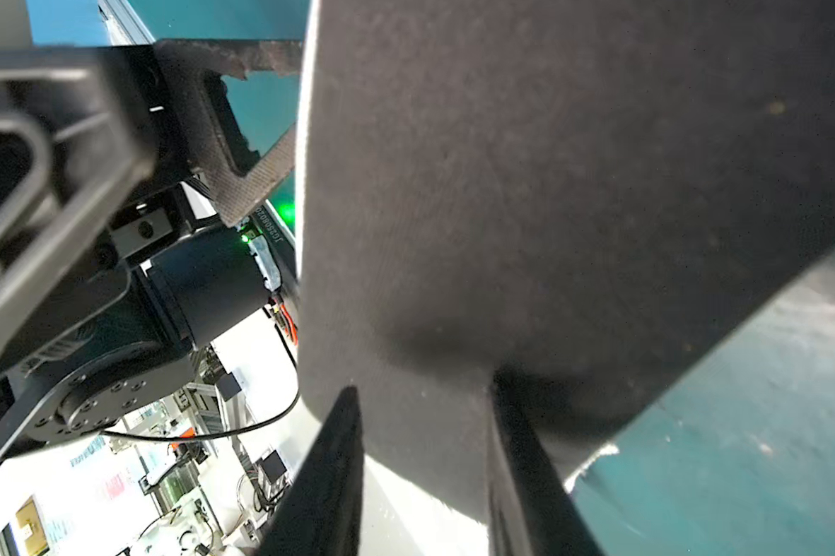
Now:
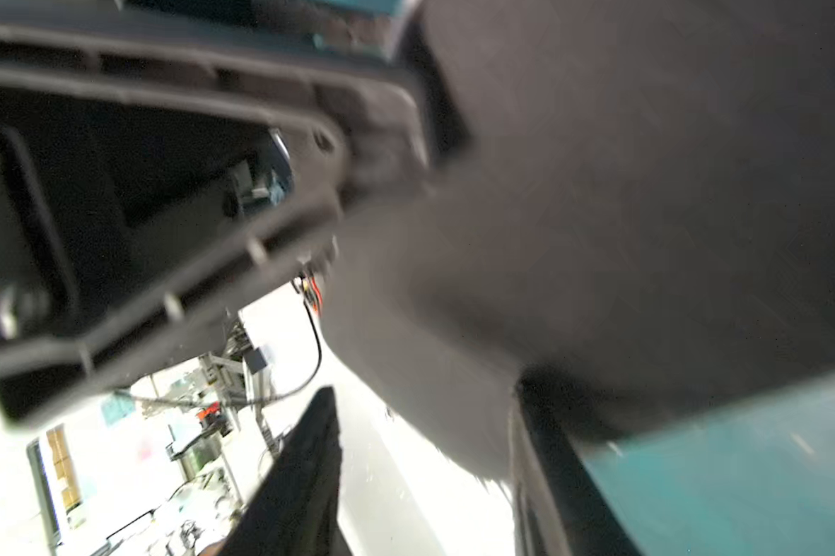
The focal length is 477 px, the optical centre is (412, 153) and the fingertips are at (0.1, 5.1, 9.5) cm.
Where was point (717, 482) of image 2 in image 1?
[686, 485]
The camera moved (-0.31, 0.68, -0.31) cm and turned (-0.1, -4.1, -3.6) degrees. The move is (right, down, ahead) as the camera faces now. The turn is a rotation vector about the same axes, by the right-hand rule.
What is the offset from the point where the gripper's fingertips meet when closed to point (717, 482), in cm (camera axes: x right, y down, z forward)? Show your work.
Match in image 1: (686, 485)
Lens distortion: small
Corrected for the turn = (686, 485) rotated by (0.1, 4.1, 3.6) degrees = (710, 517)
Disparity in y = 517 − 482 = 35 px
Pixels from centre = 517 − 153 = 364 px
Depth = (focal length × move down − pixels from centre × move ahead) / disparity = (477 × 0.68 − 364 × (-0.31)) / 35 = (324.36 − (-112.84)) / 35 = 437.2 / 35 = 12.5 cm
Right of the camera ≈ 8.0 cm
Down from the camera ≈ 8.1 cm
From the fingertips = (right, down, depth) − fingertips = (8.0, 8.1, 12.5) − (0.1, 5.1, 9.5) = (7.9, 3.0, 3.0) cm
If I closed now, would that point be between the fingertips? no
